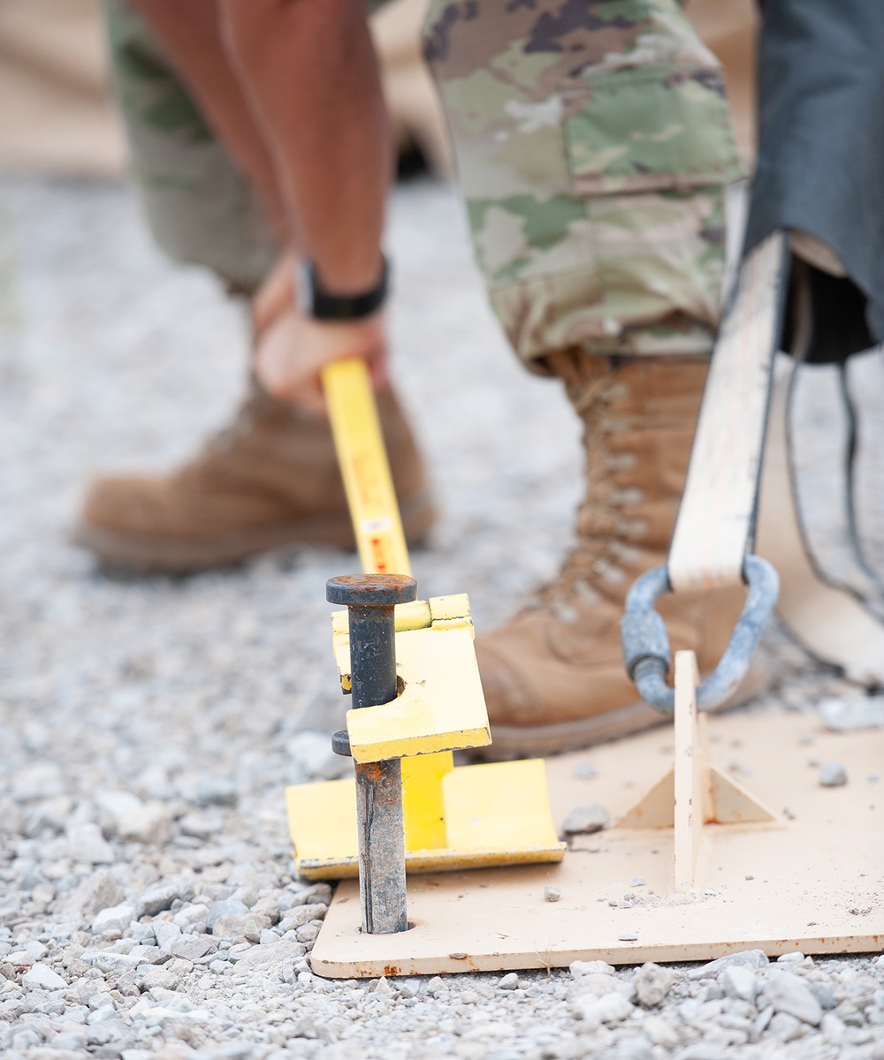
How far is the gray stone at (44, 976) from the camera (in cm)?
278.7
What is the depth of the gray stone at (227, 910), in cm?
286.3
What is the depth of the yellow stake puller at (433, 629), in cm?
286.8
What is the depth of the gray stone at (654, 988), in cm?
273.9
